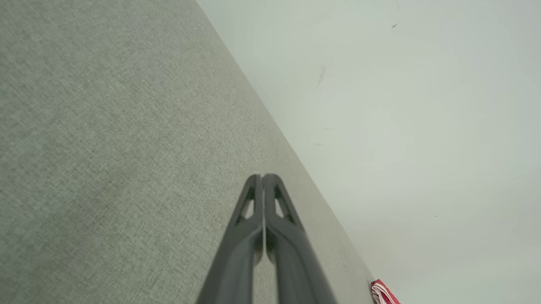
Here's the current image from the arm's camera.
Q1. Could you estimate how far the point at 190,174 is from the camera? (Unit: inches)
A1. 7.8 in

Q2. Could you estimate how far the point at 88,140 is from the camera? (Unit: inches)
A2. 5.6 in

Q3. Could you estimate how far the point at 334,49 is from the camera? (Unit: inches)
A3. 20.9 in

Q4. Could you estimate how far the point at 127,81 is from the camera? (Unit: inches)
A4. 7.0 in

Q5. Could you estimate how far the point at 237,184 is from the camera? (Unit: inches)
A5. 9.6 in

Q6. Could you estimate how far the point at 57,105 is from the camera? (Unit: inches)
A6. 5.2 in

